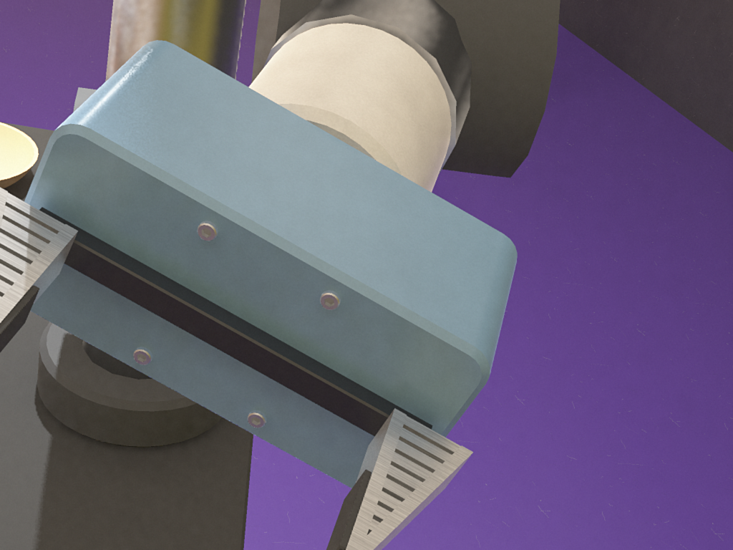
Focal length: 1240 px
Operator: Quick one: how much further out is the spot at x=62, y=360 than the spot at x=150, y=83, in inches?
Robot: 16.8 inches
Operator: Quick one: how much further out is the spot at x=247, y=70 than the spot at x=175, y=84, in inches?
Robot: 113.3 inches
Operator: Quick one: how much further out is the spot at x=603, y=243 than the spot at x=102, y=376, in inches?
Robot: 79.5 inches
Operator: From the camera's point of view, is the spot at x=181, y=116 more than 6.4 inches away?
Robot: Yes
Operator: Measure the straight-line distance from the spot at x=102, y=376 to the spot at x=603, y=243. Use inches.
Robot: 84.1 inches
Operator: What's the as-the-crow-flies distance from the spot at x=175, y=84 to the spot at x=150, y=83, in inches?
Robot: 0.3 inches
